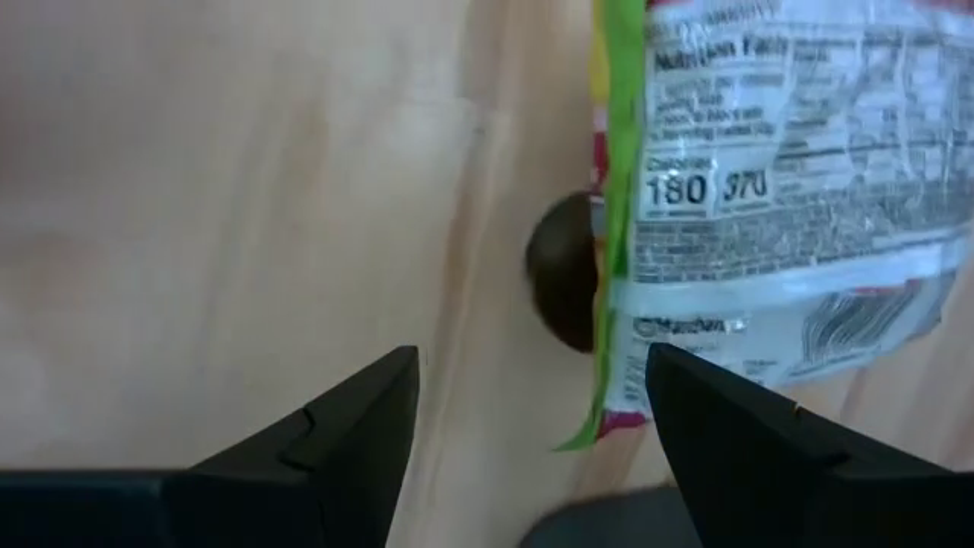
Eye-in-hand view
Pointing the fingers straight at the snack packet calls for a shift of 5.0 centimeters right and 3.8 centimeters up.
The distance from the camera to the snack packet is 10.1 centimeters.
